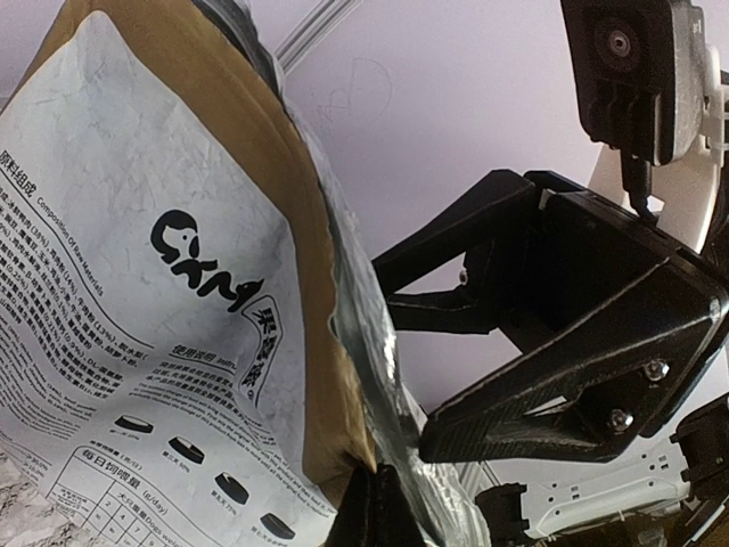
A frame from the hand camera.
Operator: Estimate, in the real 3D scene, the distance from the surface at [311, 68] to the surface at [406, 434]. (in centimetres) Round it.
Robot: 67
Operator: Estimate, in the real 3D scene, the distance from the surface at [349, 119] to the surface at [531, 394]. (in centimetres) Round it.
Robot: 60
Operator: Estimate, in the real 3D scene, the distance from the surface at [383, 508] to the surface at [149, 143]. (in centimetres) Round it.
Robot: 11
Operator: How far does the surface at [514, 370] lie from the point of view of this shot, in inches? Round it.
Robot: 3
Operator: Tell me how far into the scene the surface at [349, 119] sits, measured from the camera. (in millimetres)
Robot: 593
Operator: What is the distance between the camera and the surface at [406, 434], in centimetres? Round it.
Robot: 8
